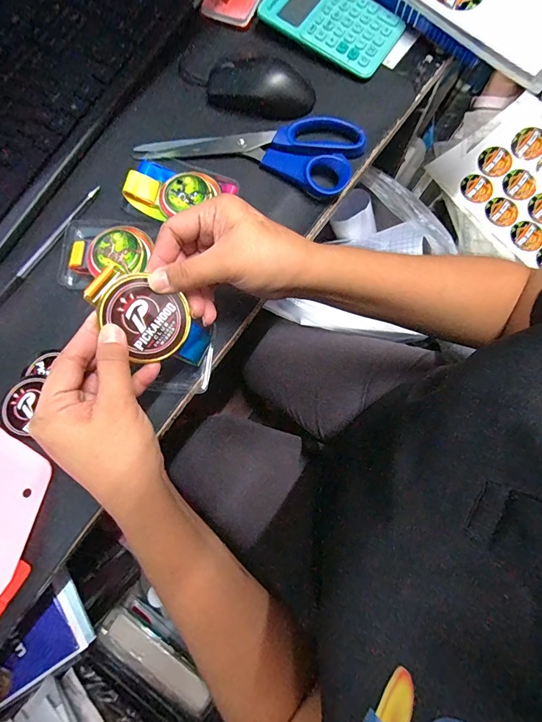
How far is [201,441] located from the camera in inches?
24.00

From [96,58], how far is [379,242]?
46.5cm

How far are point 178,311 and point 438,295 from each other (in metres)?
0.21

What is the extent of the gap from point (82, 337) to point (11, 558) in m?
0.20

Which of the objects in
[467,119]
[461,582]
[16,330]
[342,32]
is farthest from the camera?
[467,119]

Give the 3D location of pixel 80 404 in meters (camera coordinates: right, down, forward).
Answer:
(-0.121, 0.028, 0.237)

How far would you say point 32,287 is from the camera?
35.8 centimetres

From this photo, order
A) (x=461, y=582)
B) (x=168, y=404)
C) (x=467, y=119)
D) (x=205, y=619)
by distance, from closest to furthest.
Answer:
(x=205, y=619)
(x=461, y=582)
(x=168, y=404)
(x=467, y=119)

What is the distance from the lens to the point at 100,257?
1.165 ft

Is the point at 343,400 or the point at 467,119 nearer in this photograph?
the point at 343,400

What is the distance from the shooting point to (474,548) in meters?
0.30

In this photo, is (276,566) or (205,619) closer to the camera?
(205,619)

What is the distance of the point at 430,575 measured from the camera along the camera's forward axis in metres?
0.30

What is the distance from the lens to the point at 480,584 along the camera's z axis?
284mm

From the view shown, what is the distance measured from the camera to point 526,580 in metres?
0.27

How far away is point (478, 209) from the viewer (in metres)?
0.70

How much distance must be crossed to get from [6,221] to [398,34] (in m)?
0.47

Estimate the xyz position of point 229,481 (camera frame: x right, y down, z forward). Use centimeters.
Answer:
(-5.9, 17.3, 53.8)

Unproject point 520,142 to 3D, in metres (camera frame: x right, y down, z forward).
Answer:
(0.468, -0.412, 0.702)

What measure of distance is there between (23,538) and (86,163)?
0.36 m

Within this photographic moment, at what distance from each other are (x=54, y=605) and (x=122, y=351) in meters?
0.34

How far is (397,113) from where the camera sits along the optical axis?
42.1 cm

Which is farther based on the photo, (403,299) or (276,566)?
(276,566)
